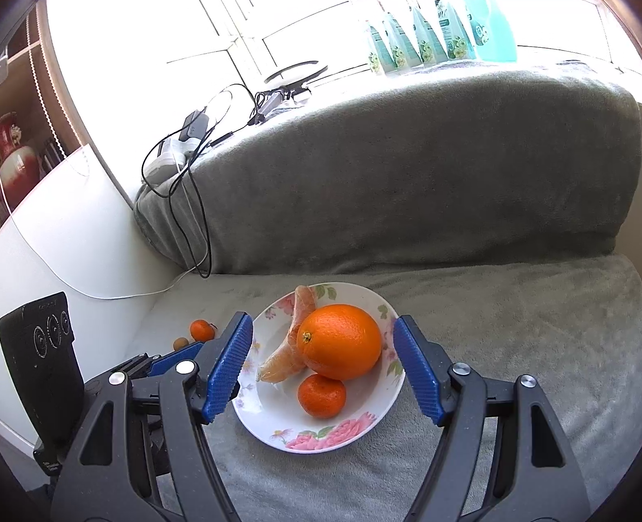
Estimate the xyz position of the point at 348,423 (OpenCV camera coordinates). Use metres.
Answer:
(0.022, 0.129, 0.170)

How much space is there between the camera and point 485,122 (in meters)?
0.153

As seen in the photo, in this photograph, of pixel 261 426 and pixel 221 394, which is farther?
pixel 261 426

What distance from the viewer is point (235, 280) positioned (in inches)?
15.93

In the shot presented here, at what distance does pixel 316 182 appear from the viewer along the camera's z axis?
0.261 m

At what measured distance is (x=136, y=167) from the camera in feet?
1.412

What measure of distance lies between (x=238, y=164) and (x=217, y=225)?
0.136 m

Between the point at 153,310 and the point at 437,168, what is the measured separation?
0.578 meters

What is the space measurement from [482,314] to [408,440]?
0.134 m

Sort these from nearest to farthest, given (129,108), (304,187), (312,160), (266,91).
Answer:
1. (312,160)
2. (304,187)
3. (129,108)
4. (266,91)

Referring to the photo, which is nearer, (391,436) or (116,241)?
(391,436)

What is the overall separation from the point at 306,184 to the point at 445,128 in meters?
0.156

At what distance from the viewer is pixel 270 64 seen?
2.580 feet

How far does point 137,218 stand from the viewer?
42.7cm

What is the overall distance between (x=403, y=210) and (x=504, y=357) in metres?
0.178

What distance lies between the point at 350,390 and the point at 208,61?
1.046m

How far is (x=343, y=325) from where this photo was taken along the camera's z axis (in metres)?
0.182

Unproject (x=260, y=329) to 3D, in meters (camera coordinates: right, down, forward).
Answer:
(-0.068, 0.078, 0.273)

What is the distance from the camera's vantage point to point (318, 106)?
214 mm

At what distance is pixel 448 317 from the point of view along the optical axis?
21.9 centimetres

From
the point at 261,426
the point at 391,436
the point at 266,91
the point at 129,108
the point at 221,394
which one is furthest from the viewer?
the point at 266,91

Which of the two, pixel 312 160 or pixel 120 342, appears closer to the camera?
pixel 312 160

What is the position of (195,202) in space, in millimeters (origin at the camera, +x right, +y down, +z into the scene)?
(-193, -88, 347)
